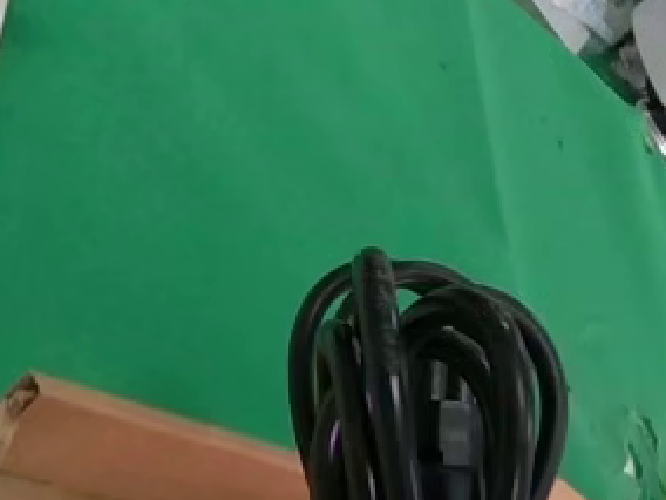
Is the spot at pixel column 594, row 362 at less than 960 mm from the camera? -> yes
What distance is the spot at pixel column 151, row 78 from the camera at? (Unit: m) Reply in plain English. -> The distance from the camera to the spot at pixel column 151, row 78 is 0.425 m.
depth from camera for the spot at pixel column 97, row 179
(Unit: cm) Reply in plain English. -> The distance from the camera to the spot at pixel column 97, row 179 is 37.4 cm.
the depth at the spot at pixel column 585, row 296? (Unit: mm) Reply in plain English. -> In this image, the depth of the spot at pixel column 585, row 296 is roughly 597 mm.
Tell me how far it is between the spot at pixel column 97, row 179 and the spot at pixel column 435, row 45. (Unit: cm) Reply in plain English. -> distance from the spot at pixel column 97, row 179 to the spot at pixel column 435, row 45 is roughly 31.6 cm
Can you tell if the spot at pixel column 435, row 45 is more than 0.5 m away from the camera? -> yes
